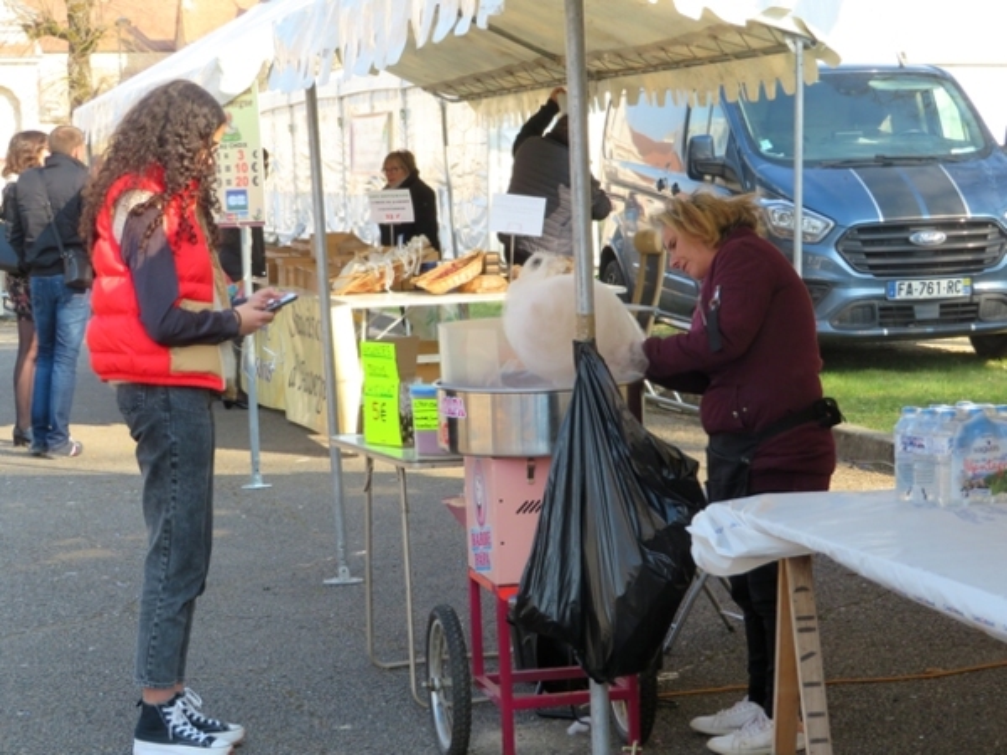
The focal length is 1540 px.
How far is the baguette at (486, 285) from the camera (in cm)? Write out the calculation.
Opposite edges: (459, 287), (507, 287)
True size ≈ 29.6 cm
Size in the image = 507 − 459 = 48 px
Depth = focal length × true size ÷ size in the image = 1540 × 29.6 ÷ 48 = 949.7 cm
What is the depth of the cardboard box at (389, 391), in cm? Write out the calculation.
Opposite edges: (389, 337), (389, 446)
True size ≈ 36.3 cm
Size in the image = 446 − 337 = 109 px
Depth = focal length × true size ÷ size in the image = 1540 × 36.3 ÷ 109 = 512.9 cm
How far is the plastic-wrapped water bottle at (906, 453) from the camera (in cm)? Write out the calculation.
Opposite edges: (908, 406), (901, 499)
True size ≈ 22.9 cm
Size in the image = √((908 − 901)² + (499 − 406)²) = 93 px
Depth = focal length × true size ÷ size in the image = 1540 × 22.9 ÷ 93 = 379.2 cm
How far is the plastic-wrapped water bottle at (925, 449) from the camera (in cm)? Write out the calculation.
Opposite edges: (924, 407), (924, 501)
True size ≈ 22.7 cm
Size in the image = 501 − 407 = 94 px
Depth = focal length × true size ÷ size in the image = 1540 × 22.7 ÷ 94 = 371.9 cm
